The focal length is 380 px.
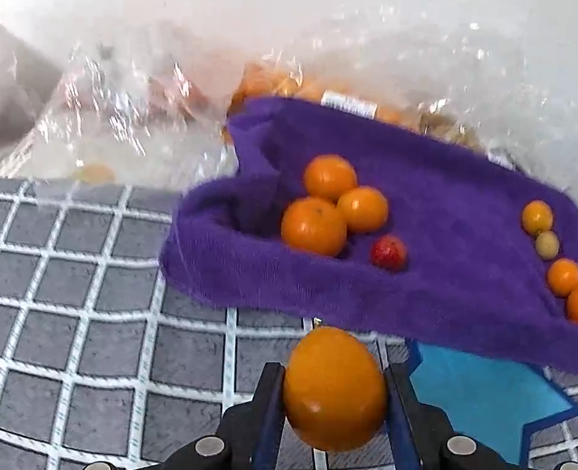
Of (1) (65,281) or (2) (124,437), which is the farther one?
(1) (65,281)

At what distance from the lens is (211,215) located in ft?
0.656

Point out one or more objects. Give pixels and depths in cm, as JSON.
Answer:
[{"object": "purple towel", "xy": [451, 244], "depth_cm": 27.5}, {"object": "grey checked cloth", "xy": [50, 318], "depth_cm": 17.9}, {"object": "small red fruit", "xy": [388, 254], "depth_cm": 23.3}]

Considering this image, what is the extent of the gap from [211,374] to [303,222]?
100 mm

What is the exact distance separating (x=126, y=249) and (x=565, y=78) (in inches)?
22.63

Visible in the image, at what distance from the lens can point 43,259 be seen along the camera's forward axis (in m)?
0.204

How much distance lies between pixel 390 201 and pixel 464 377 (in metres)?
0.154

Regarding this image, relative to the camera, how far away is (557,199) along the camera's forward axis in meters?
0.331

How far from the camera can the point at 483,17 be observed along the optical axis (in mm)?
379

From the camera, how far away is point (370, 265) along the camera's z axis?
0.241 metres

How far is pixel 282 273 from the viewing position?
19.5cm

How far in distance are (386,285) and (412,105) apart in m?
0.290

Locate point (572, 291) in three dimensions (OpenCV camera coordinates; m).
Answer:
(0.223, 0.039, 0.237)

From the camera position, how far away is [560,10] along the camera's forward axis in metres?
0.345

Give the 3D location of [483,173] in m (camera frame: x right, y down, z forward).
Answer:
(0.191, -0.065, 0.342)

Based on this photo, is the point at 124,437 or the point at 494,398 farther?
the point at 494,398

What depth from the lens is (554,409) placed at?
183 mm

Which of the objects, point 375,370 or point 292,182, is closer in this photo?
point 375,370
